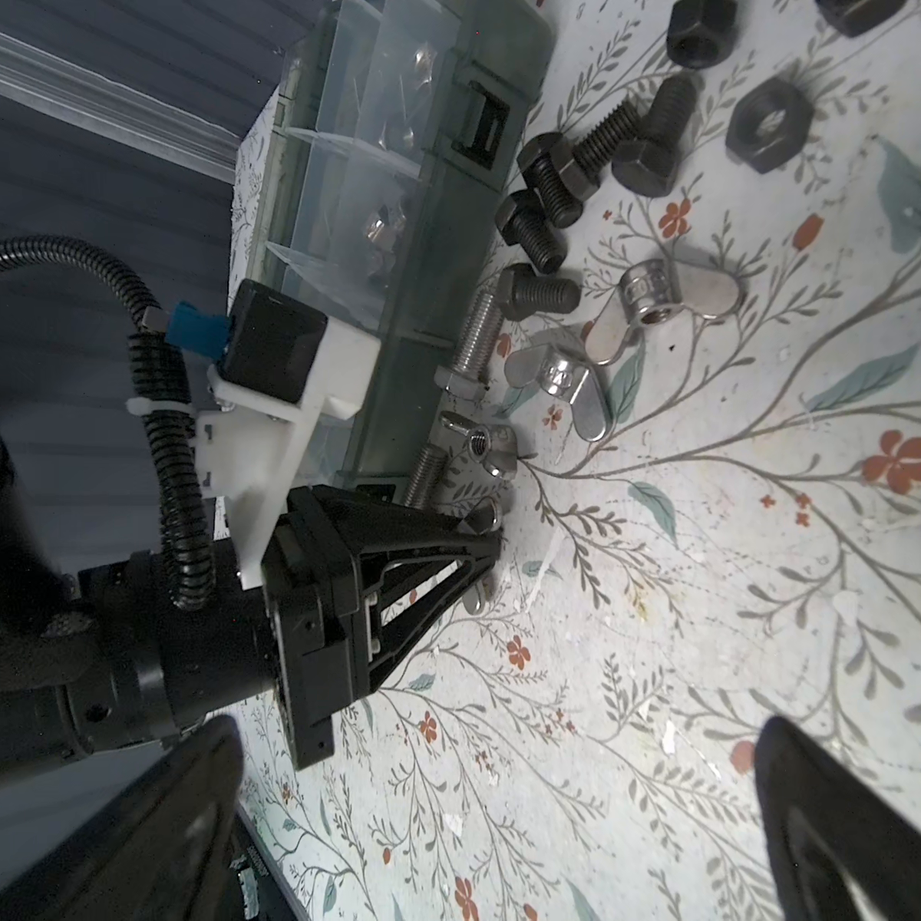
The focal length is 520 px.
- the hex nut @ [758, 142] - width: 2.4 centimetres
